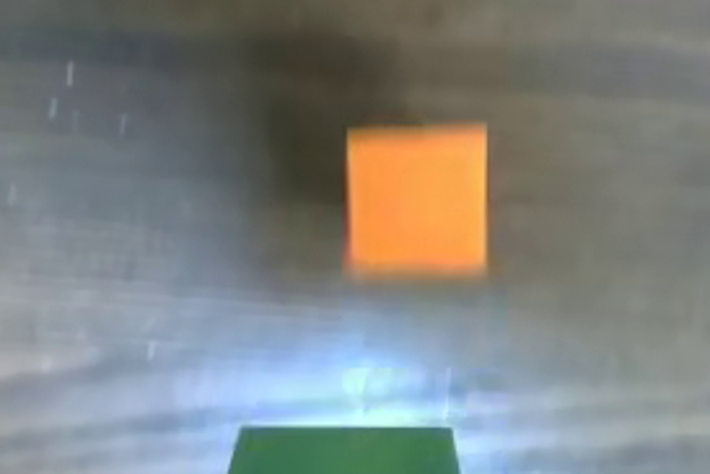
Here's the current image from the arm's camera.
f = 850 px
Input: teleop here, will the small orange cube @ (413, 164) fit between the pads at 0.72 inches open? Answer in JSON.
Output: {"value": false}
